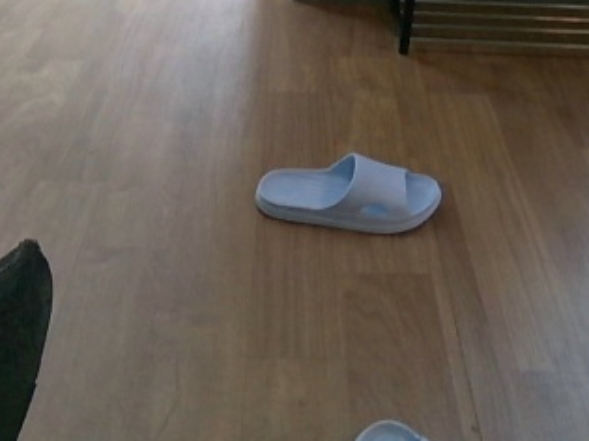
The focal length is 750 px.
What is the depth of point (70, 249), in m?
0.84
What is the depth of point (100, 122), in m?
1.06
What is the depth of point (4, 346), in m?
0.09
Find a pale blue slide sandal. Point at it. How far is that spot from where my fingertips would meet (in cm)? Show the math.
Where the fingertips would meet: pixel (345, 268), depth ≈ 10.2 cm
Pale blue slide sandal: pixel (361, 195), depth ≈ 85.8 cm
Ahead = object depth - fingertip depth = 85.8 - 10.2 = 75.6 cm
Right of the fingertips ≈ 8.5 cm
Down from the fingertips ≈ 7.5 cm
Total distance = √(ahead² + right² + down²) = √(75.6² + 8.5² + 7.5²) = 76.4 cm
